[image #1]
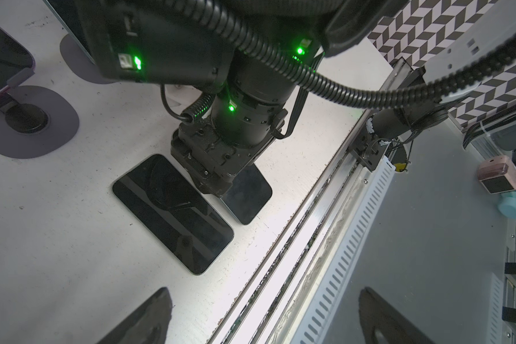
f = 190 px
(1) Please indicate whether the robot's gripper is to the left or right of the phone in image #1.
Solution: right
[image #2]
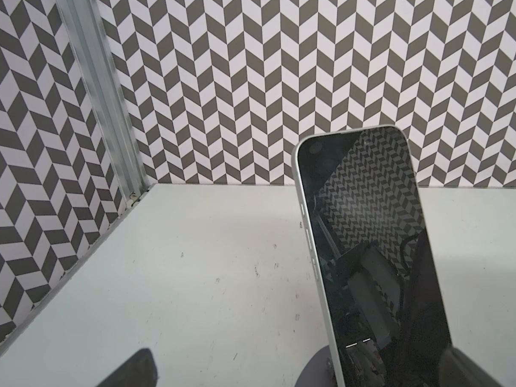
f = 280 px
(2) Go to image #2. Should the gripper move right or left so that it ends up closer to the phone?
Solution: right
